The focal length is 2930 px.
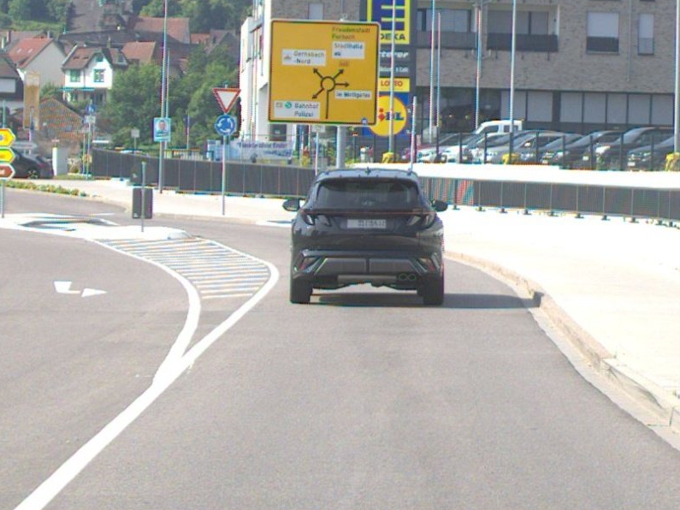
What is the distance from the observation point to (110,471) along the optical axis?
50.7 ft

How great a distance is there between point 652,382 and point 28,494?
7.57 m

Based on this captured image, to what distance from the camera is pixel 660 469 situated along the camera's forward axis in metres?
15.8

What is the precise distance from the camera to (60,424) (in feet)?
60.4

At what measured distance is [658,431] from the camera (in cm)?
1812

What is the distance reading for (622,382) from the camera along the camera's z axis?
22.6 metres

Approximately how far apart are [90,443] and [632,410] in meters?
4.42

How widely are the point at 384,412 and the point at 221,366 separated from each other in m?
4.63

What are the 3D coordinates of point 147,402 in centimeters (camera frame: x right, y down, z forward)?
(-131, 100, 2006)

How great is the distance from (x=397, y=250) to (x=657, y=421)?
51.0 feet

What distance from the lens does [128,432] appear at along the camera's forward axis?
58.1 ft

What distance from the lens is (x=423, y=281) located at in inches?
1371

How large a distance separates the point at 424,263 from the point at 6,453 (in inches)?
713

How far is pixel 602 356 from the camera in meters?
25.6

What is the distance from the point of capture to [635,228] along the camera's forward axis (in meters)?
57.8

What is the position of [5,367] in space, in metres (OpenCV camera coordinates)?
(-2.68, 0.90, 23.60)

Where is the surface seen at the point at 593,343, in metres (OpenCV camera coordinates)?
(2.37, 0.83, 27.42)
